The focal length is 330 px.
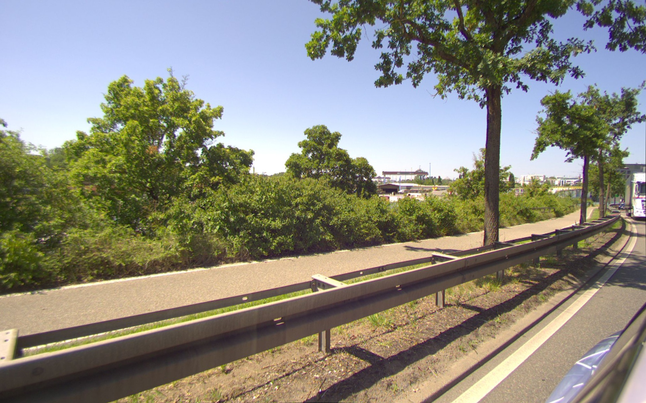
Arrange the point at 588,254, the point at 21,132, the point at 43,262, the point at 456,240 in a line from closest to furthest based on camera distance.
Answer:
the point at 43,262
the point at 21,132
the point at 588,254
the point at 456,240

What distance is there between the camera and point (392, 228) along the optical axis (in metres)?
9.68

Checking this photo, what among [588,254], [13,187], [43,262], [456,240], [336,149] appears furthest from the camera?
[336,149]

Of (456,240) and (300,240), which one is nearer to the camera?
(300,240)

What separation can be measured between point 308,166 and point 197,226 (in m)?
8.77

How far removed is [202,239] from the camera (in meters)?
6.20

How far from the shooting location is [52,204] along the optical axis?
18.0 ft

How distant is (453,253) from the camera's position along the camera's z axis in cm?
795

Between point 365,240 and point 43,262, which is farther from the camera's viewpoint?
point 365,240

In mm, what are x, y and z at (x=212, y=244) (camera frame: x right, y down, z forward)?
(-1967, 842, 6176)

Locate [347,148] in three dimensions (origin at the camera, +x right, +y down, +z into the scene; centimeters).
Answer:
(141, -235, 1669)

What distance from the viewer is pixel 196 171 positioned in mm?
8445

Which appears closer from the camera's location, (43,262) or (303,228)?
(43,262)

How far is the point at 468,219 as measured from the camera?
42.6 feet

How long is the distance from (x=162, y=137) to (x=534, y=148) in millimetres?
15130

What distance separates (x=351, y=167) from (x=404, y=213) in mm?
6206

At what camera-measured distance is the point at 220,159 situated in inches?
353

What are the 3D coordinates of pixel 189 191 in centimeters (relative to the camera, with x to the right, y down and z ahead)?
(-288, -12, 745)

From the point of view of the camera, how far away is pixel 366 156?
18060 mm

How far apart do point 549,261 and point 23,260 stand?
9078 millimetres

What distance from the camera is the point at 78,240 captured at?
16.2 ft

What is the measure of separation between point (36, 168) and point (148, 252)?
7.09 ft

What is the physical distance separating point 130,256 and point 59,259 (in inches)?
34.6
